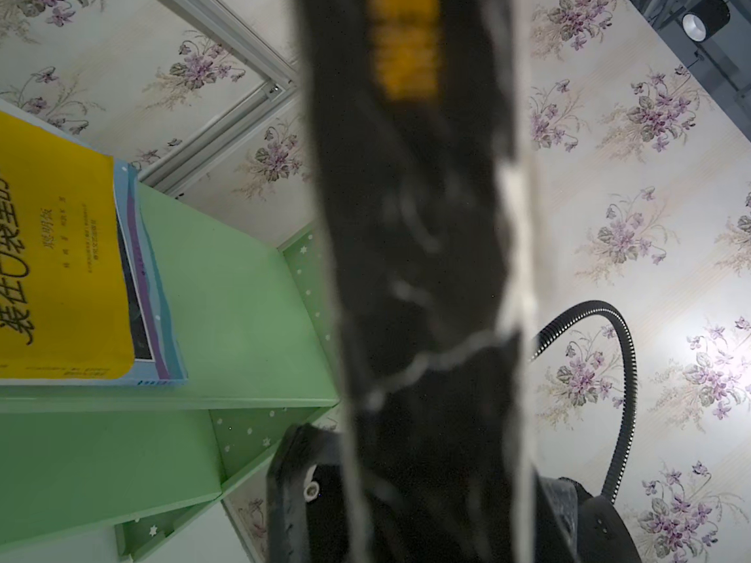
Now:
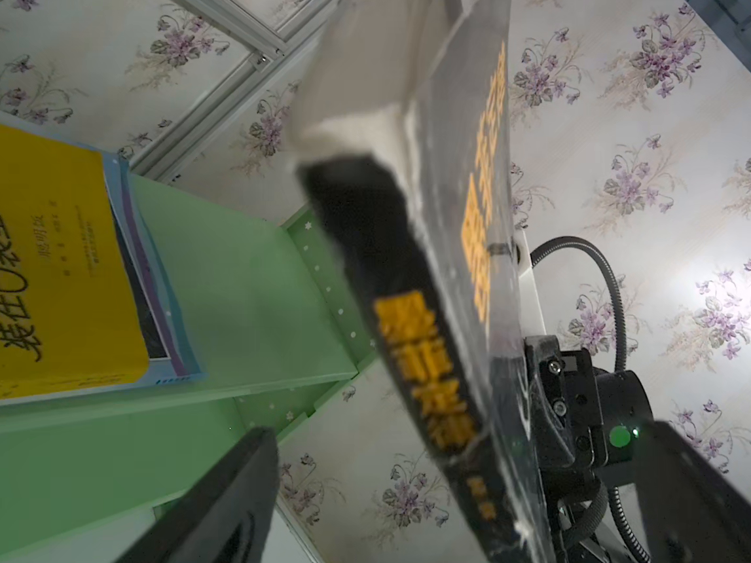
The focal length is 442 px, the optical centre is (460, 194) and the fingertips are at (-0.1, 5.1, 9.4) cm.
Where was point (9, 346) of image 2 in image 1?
[4, 327]
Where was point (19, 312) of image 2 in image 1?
[17, 296]
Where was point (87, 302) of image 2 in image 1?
[82, 295]
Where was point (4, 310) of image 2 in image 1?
[4, 292]
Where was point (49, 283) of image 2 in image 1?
[49, 273]
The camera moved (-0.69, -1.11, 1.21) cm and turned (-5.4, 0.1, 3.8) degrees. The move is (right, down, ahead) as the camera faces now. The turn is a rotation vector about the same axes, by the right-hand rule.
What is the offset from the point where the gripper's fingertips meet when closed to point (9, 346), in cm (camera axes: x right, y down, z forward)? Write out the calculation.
Match in image 1: (4, 327)
Lens distortion: small
Corrected for the turn = (4, 327) rotated by (5.4, -0.1, -3.8) degrees = (23, 312)
Shift in y = 312 - 346 = -34 px
Pixels from centre = 312 - 194 = 118 px
Depth = (focal length × move down - pixels from centre × move ahead) / shift = (442 × (-1.11) - 118 × 1.21) / (-34) = (-490.62 - 142.78) / (-34) = -633.4 / (-34) = 18.6 cm
Right of the camera ≈ -19.0 cm
Down from the camera ≈ 6.0 cm
From the fingertips = (right, down, depth) - fingertips = (-19.0, 6.0, 18.6) - (-0.1, 5.1, 9.4) = (-18.9, 0.9, 9.2) cm
Is that point where the fingertips would close? no
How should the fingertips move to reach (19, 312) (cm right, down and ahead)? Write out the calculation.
Match in image 1: (17, 296)
Lens distortion: small
Corrected for the turn = (17, 296) rotated by (5.4, -0.1, -3.8) degrees = (31, 282)
Shift in y = 282 - 312 = -30 px
Pixels from centre = 282 - 194 = 88 px
Depth = (focal length × move down - pixels from centre × move ahead) / shift = (442 × (-1.11) - 88 × 1.21) / (-30) = (-490.62 - 106.48) / (-30) = -597.1 / (-30) = 19.9 cm
Right of the camera ≈ -19.9 cm
Down from the camera ≈ 5.0 cm
From the fingertips = (right, down, depth) - fingertips = (-19.9, 5.0, 19.9) - (-0.1, 5.1, 9.4) = (-19.8, -0.1, 10.5) cm
Is that point where the fingertips would close? no
